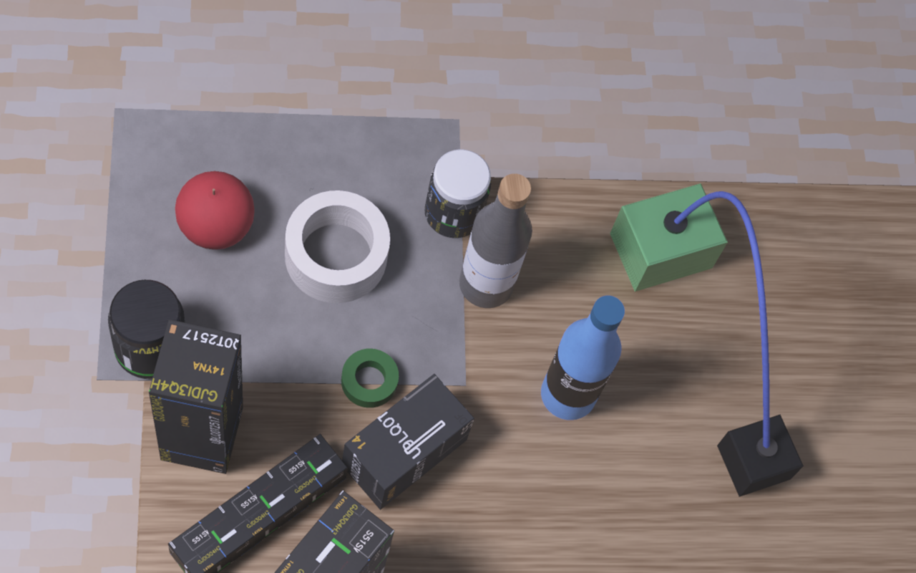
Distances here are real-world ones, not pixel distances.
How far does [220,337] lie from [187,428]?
0.108m

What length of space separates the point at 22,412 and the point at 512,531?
43.69 inches

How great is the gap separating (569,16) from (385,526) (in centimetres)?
161.5

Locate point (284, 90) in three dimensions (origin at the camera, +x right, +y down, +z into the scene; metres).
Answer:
(-0.290, -0.327, 2.871)

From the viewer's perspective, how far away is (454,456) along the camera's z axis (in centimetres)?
178.4

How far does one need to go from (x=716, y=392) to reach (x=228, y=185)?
0.565m

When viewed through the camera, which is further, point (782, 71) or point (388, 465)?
point (782, 71)

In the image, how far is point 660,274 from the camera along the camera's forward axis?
73.10 inches

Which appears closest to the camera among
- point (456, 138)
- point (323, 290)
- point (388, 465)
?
point (388, 465)

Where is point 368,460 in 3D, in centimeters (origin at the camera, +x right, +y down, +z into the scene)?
(-8.9, 17.2, 169.7)

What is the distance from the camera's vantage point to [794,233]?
1930mm

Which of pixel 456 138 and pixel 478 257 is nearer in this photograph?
pixel 478 257

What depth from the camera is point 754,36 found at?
3.013 metres

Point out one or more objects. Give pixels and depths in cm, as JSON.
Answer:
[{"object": "box", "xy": [407, 441], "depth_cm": 170.9}]

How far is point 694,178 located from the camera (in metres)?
2.887

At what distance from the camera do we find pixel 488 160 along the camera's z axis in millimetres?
2859

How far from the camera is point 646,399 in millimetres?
1832

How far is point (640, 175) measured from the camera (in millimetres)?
2878
